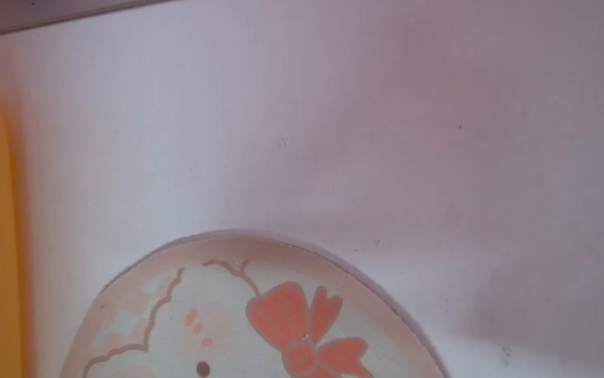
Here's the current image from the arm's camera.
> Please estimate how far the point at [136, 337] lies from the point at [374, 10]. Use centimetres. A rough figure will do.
16 centimetres.
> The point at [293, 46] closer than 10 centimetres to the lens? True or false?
False.
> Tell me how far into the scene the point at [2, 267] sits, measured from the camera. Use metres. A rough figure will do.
0.14 metres.
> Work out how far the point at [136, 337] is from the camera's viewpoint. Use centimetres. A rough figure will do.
14 centimetres.
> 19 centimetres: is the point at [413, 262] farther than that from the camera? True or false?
False.
